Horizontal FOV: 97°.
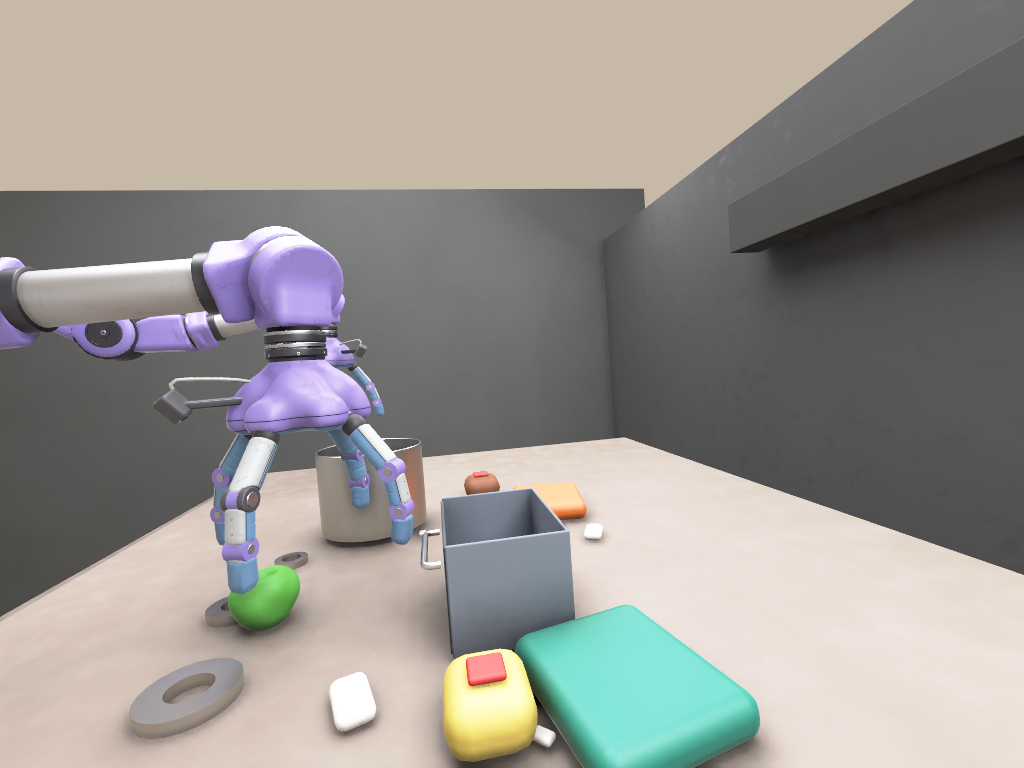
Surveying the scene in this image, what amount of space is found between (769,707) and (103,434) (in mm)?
2424

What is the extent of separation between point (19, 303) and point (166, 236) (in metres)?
1.874

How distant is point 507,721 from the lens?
0.259 metres

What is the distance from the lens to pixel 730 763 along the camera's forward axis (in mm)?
252

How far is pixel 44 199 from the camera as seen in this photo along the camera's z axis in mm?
1816

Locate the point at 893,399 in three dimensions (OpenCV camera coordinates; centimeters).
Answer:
(71.9, 2.9, 86.2)

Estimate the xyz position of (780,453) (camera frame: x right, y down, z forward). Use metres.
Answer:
(0.680, 0.176, 1.159)

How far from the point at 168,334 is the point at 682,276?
1.438m

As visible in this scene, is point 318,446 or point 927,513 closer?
point 927,513

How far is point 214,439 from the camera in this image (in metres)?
1.943

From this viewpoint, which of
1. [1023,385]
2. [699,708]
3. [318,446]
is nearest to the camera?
[699,708]

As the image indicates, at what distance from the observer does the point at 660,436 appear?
177.9cm

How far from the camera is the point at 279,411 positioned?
42.1 centimetres

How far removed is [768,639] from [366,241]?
204.6cm

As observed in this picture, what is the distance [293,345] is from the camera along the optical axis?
0.452 meters

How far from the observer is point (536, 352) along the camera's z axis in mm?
2169

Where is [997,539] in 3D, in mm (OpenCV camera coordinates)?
(760, 243, 716)

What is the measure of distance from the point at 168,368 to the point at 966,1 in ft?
8.212

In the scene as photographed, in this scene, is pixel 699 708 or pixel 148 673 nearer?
pixel 699 708

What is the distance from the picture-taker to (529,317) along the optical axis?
2.158m

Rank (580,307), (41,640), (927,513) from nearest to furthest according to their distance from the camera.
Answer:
1. (41,640)
2. (927,513)
3. (580,307)

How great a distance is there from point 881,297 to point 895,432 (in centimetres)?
25.7

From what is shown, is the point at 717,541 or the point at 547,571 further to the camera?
the point at 717,541
